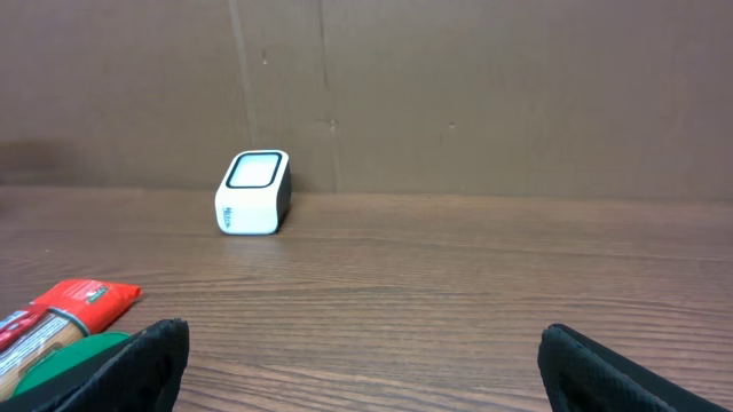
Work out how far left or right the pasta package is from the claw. Looks like 0.271 m to the left.
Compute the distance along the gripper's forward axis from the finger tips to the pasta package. Approx. 0.193 m.
